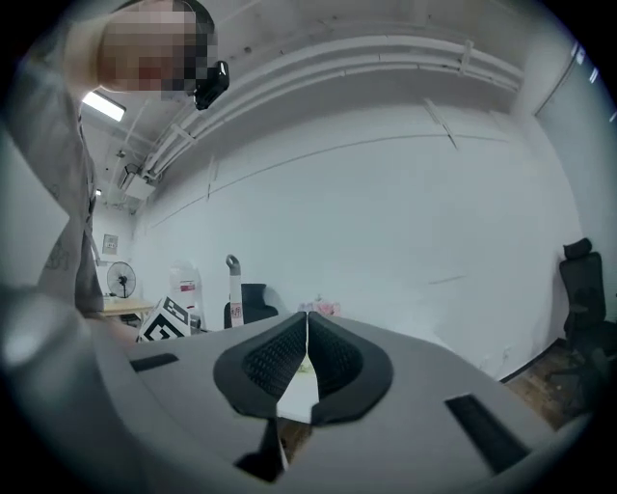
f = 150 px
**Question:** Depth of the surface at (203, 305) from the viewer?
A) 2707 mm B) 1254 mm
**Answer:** B

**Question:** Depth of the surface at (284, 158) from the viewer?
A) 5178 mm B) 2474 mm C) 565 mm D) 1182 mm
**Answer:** D

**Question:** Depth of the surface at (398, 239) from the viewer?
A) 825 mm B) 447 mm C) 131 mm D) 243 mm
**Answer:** A

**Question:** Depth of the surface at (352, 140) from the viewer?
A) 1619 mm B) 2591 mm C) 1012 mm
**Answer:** C

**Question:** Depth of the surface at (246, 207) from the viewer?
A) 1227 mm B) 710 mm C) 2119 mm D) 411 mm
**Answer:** A

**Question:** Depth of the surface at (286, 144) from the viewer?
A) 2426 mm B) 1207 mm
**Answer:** B

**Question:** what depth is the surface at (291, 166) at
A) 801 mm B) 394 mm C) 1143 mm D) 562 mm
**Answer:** C

